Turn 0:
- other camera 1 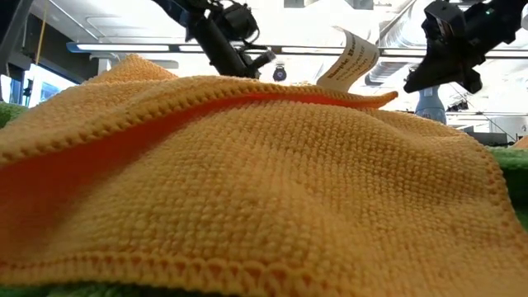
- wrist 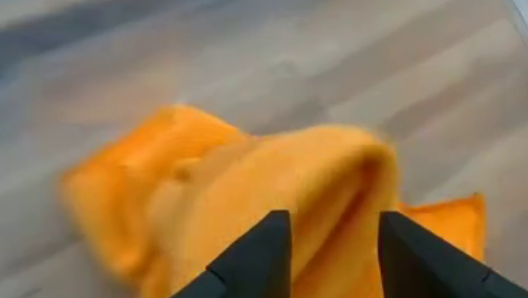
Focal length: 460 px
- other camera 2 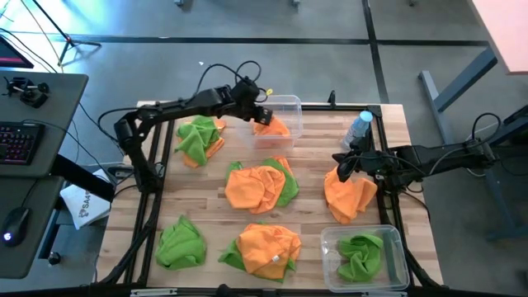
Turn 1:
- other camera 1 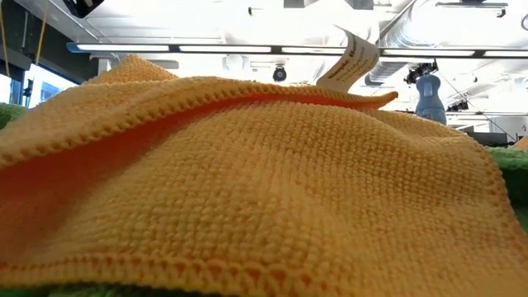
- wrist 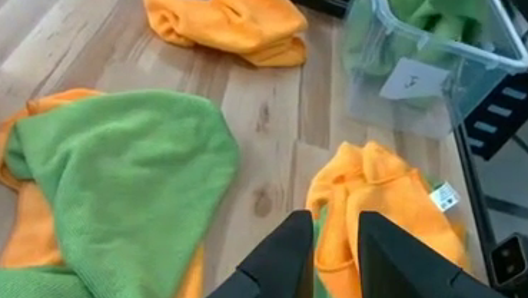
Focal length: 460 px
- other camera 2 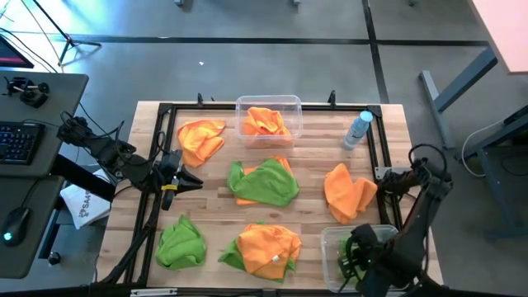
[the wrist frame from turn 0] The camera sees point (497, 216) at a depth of 13 inches.
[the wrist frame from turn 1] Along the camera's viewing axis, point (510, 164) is 84 inches out.
